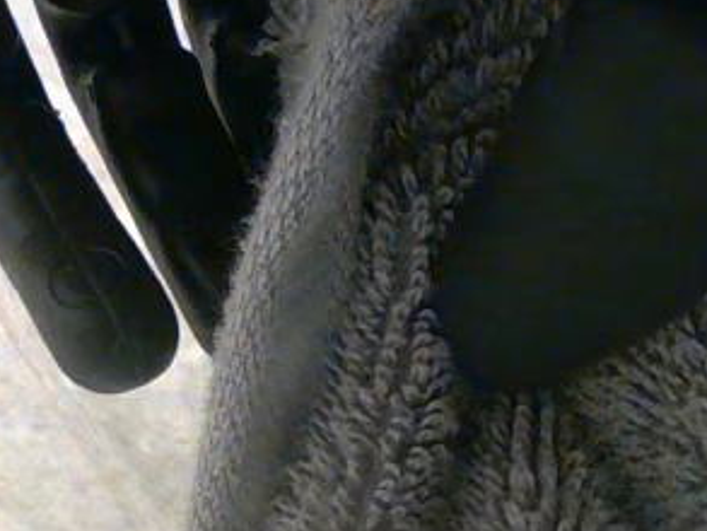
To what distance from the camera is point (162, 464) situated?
2.448 ft

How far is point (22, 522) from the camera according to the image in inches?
27.41

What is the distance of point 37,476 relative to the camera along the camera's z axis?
28.02 inches

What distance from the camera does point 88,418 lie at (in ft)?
2.429

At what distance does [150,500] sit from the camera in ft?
2.402
